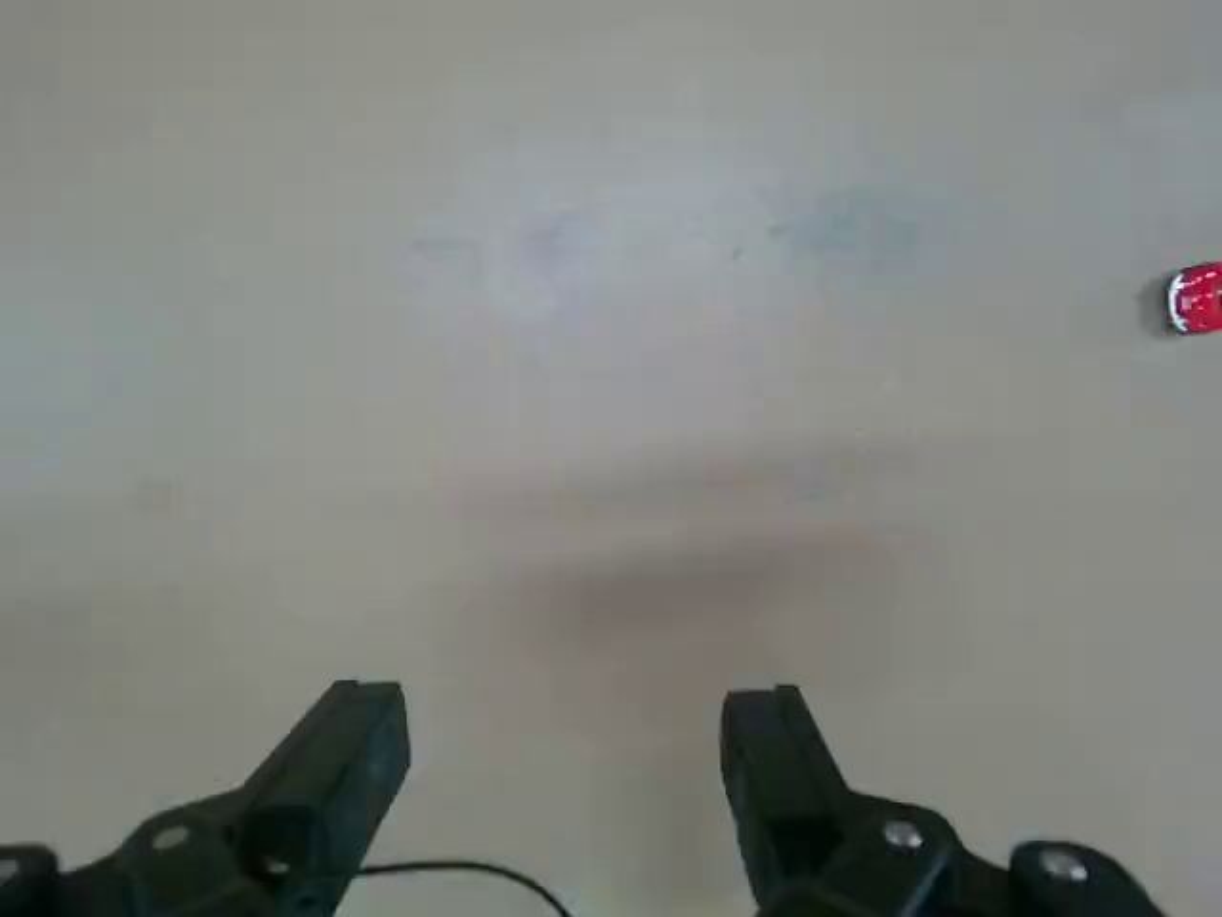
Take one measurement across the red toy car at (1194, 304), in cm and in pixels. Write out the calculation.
True size ≈ 4.6 cm
Opposite edges: (1194, 266), (1194, 333)
Size in pixels = 333 - 266 = 67 px
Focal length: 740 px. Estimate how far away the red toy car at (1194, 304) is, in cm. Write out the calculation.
Depth = focal length · true size / size in pixels = 740 · 4.6 / 67 = 50.8 cm
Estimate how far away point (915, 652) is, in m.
0.568
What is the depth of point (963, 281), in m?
0.519
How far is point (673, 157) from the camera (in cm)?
50.9
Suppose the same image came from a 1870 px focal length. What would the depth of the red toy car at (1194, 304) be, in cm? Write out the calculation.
Depth = focal length · true size / size in pixels = 1870 · 4.6 / 67 = 128.4 cm
